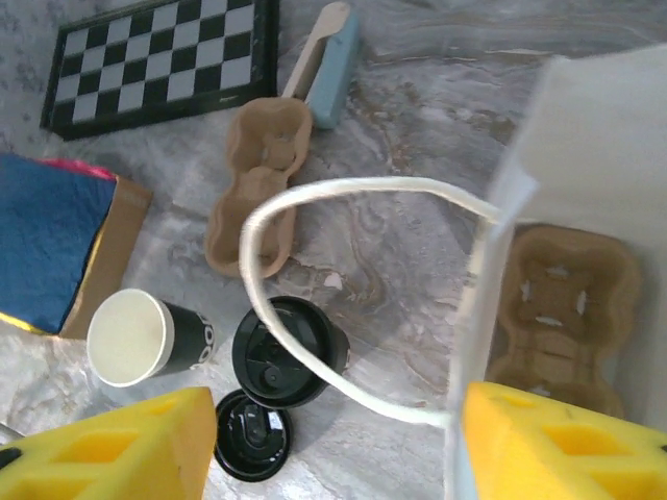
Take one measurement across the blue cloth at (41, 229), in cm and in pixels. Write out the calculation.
True size ~ 19.7 cm
Endpoints: (18, 317), (58, 168)
Size in the image = sqrt((58 - 18)**2 + (317 - 168)**2) = 154 px
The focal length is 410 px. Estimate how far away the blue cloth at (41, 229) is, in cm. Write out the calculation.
Depth = focal length * true size / size in the image = 410 * 19.7 / 154 = 52.4 cm
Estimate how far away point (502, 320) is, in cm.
34.3
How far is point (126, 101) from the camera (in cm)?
55.0
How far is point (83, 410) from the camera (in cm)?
49.5
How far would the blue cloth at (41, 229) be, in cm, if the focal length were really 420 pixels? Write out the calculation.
Depth = focal length * true size / size in the image = 420 * 19.7 / 154 = 53.7 cm
